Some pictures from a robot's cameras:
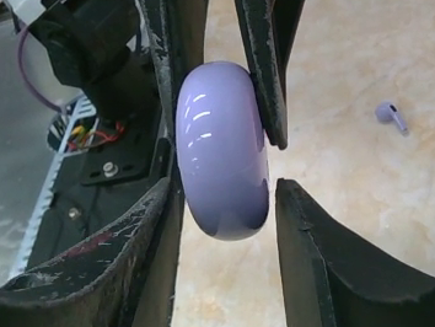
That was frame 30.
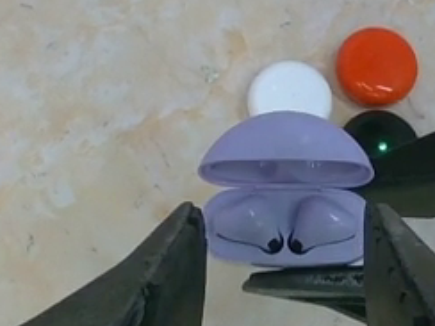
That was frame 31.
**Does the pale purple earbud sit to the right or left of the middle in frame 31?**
Right

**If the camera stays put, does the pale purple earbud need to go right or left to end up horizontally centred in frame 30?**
Left

